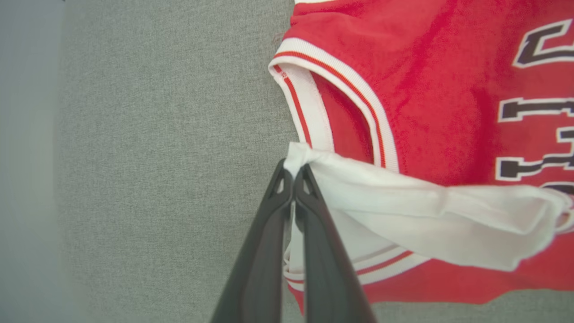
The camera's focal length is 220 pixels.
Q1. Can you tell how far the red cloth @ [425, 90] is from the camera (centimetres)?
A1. 14.3

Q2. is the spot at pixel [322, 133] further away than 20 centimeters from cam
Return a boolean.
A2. False

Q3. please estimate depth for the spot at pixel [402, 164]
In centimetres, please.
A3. 14.4

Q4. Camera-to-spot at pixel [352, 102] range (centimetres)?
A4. 14.5

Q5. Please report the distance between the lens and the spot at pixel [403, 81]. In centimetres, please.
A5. 14.3

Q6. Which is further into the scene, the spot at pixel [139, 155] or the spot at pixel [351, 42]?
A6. spot at pixel [139, 155]

